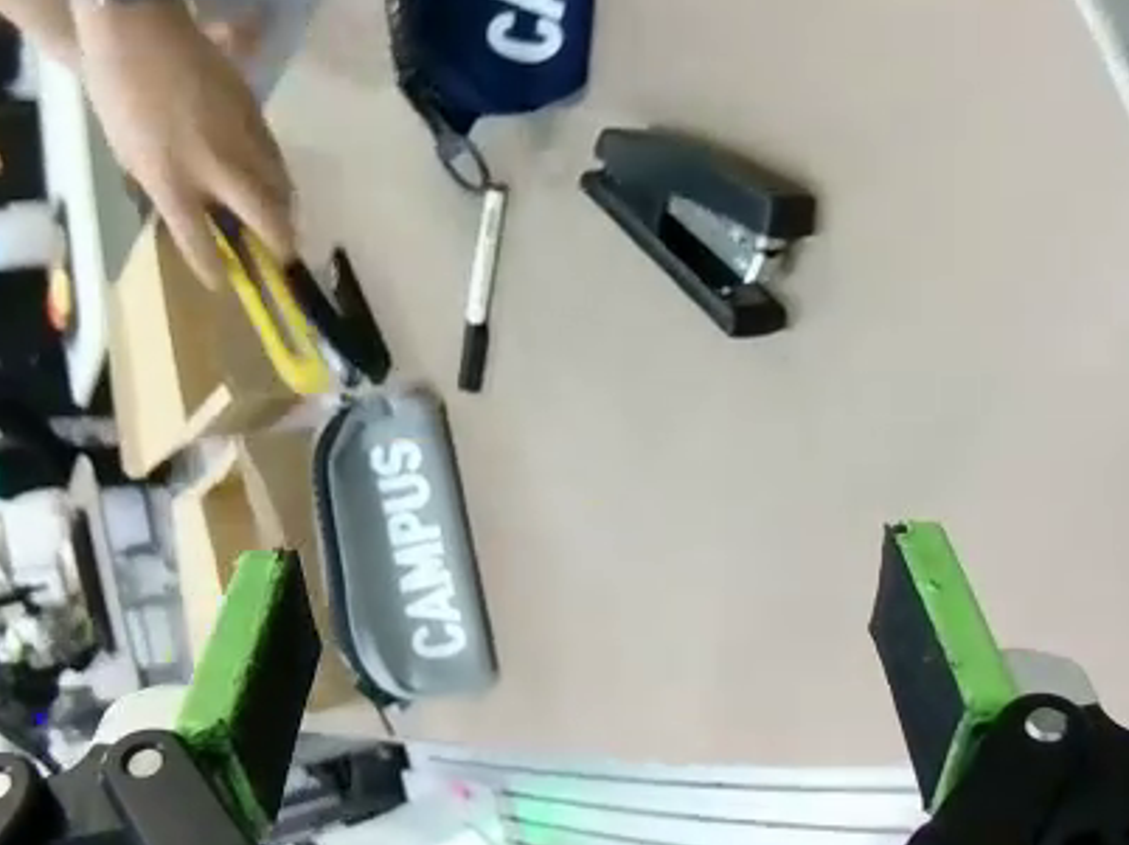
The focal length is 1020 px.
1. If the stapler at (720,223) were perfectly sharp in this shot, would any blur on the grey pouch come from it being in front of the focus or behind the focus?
behind the focus
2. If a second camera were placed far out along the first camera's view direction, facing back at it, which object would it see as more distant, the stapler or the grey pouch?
the stapler
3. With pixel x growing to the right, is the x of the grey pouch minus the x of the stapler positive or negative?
negative
